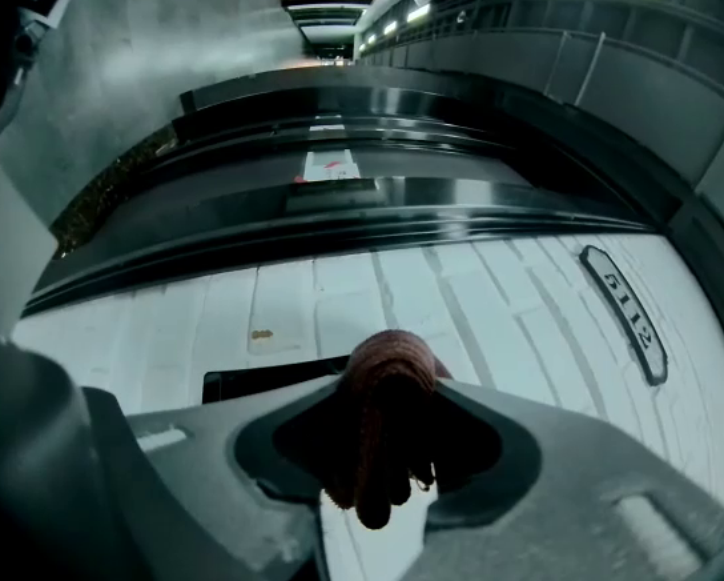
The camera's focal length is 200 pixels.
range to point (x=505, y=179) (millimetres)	768
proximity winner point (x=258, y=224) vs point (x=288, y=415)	point (x=288, y=415)
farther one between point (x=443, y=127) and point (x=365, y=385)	point (x=443, y=127)
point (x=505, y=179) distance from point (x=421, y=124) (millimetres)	584
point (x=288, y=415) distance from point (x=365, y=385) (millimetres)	37
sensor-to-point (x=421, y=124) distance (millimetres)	917
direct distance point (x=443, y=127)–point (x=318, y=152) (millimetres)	789
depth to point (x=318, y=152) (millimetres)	841
